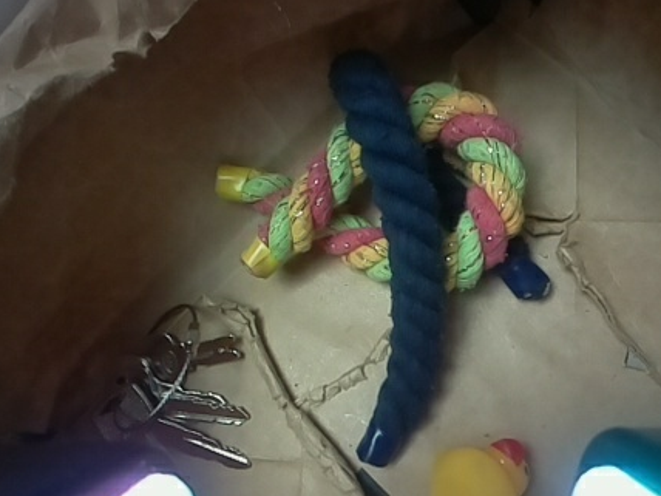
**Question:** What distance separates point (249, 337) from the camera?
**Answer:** The depth is 19.3 centimeters.

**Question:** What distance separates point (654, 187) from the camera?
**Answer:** The depth is 16.6 centimeters.

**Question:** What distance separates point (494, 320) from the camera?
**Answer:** The depth is 17.2 centimeters.

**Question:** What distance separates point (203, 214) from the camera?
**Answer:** The depth is 20.2 centimeters.

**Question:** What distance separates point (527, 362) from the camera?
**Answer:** The depth is 16.5 centimeters.

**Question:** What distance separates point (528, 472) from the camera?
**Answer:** The depth is 15.5 centimeters.

